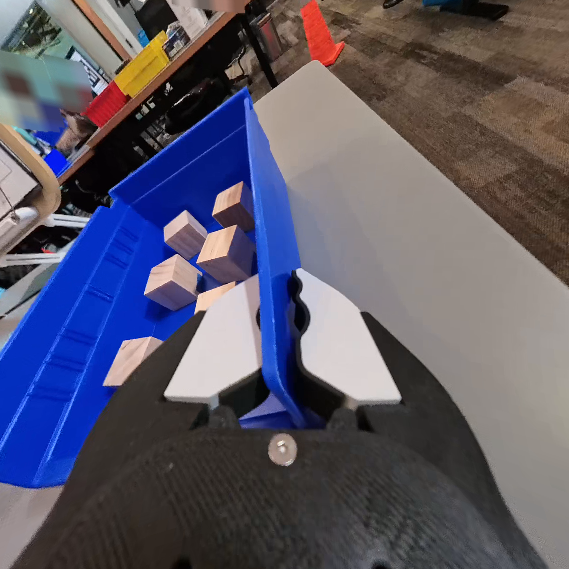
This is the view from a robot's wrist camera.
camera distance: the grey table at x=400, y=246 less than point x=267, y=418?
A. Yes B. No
B
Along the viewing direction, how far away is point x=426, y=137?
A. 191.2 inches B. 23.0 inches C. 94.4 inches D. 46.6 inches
D
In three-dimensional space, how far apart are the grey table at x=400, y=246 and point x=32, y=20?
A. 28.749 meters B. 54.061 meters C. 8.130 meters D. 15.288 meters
C
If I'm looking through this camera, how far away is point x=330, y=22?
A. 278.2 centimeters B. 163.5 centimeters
A
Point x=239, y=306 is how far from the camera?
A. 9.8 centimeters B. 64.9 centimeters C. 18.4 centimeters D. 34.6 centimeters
A
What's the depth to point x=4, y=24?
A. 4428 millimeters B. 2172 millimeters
A
